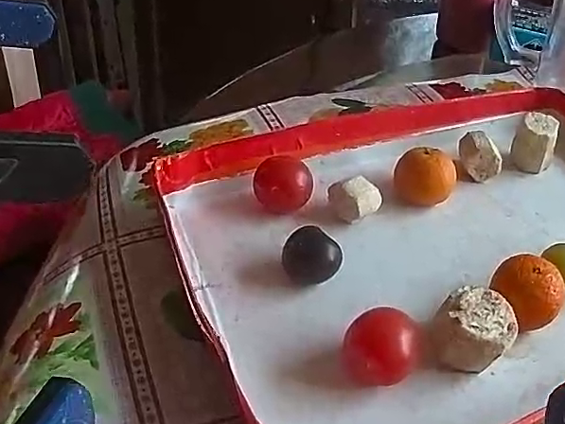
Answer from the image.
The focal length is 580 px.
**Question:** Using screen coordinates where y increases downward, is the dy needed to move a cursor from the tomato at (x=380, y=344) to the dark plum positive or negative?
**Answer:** Negative.

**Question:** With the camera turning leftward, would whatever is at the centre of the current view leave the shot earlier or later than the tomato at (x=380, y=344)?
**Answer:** Later.

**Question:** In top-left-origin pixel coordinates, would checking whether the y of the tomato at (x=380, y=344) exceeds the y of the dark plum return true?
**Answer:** Yes.

